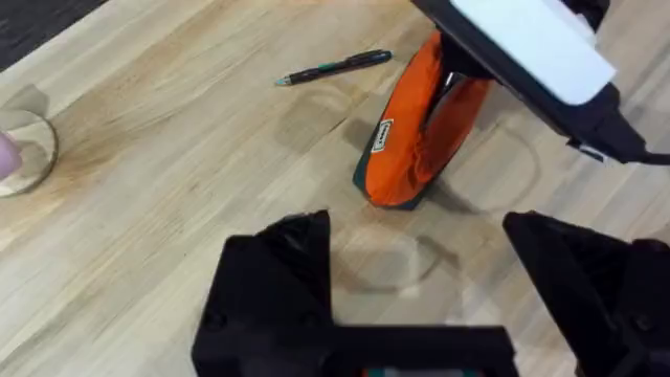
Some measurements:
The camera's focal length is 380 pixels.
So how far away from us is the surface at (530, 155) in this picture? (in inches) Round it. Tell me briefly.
Along the camera's viewing axis, the surface at (530, 155) is 18 in out.

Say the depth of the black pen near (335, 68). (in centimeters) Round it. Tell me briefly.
The z-distance from the camera to the black pen near (335, 68) is 46 cm.

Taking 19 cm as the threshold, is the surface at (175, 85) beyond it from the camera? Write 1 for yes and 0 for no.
1

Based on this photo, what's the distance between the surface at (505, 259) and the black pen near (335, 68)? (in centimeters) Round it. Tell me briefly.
Between the surface at (505, 259) and the black pen near (335, 68), the distance is 29 cm.

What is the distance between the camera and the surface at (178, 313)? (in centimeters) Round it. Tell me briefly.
The camera sees the surface at (178, 313) at a depth of 38 cm.

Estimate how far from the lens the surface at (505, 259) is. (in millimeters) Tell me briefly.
In camera coordinates, the surface at (505, 259) has a depth of 414 mm.

